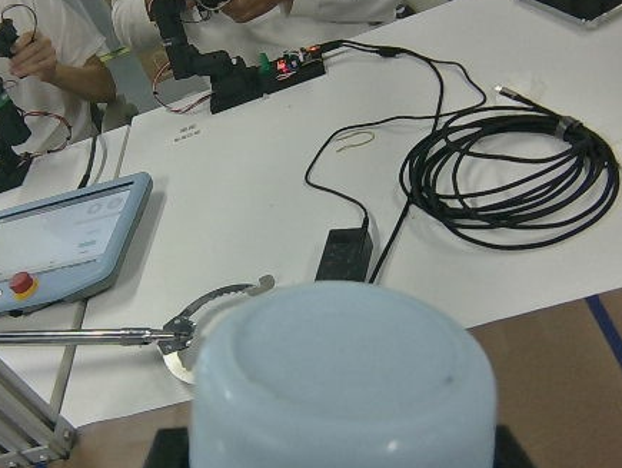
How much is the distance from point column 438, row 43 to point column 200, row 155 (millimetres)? 393 mm
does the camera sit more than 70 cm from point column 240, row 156 yep
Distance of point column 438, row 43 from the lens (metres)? 0.996 m
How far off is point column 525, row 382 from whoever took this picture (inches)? 19.3 in
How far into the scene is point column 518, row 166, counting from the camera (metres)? 0.752 m
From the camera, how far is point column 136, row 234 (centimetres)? 91.0 cm
